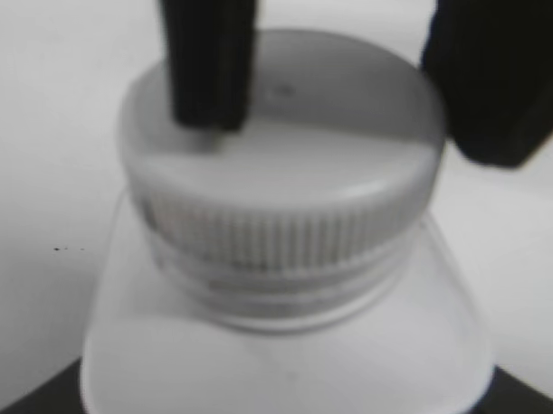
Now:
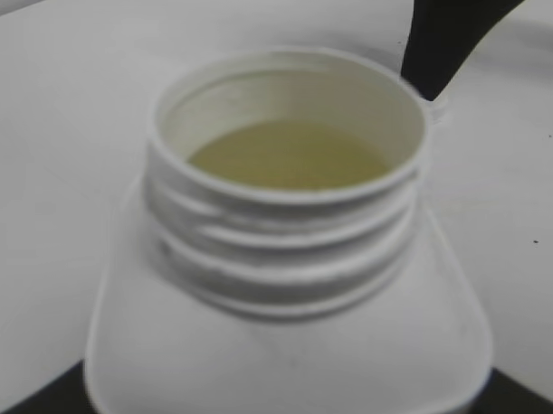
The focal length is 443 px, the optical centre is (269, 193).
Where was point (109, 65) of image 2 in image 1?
out of view
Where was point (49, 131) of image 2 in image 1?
out of view
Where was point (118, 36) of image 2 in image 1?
out of view
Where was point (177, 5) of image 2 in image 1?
out of view
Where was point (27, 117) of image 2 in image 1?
out of view
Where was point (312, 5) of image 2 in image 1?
out of view
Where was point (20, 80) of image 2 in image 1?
out of view
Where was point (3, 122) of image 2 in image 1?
out of view
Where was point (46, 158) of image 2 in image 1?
out of view
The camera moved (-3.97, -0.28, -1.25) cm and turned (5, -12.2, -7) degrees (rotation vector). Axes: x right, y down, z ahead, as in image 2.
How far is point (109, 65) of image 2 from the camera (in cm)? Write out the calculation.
Same point in image 1: out of view, so can't triangulate
Estimated depth ≈ 27.4 cm
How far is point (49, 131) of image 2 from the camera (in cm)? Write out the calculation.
Same point in image 1: out of view, so can't triangulate
Estimated depth ≈ 22.4 cm
